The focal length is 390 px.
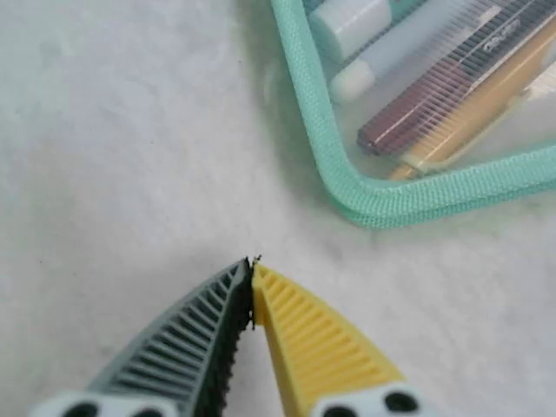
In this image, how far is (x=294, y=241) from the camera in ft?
0.479

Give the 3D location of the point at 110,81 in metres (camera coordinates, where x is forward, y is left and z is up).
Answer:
(0.160, 0.068, 0.051)

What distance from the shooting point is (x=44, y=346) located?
0.152m

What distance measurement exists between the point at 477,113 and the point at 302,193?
67 millimetres

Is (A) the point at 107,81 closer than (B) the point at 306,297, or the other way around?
(B) the point at 306,297

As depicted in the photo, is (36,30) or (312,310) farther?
(36,30)

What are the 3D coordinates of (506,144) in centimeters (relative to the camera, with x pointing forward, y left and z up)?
(13.9, -8.1, 2.2)

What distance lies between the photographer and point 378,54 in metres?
0.142

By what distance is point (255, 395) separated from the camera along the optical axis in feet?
0.462

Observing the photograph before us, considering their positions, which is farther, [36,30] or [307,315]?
[36,30]

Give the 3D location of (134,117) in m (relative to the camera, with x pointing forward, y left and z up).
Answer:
(0.158, 0.058, 0.036)

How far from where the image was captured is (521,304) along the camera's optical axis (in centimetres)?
13.5

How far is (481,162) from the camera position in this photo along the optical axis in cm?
13.9

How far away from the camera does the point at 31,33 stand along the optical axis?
16.4 cm

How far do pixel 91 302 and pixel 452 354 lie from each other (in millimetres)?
133

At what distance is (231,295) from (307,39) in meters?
0.096

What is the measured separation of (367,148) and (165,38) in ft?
0.301

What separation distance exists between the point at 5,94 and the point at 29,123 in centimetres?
1.9

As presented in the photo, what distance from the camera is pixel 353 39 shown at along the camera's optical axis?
144 mm

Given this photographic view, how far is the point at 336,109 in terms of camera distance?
5.79 inches

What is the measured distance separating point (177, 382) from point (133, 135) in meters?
0.107
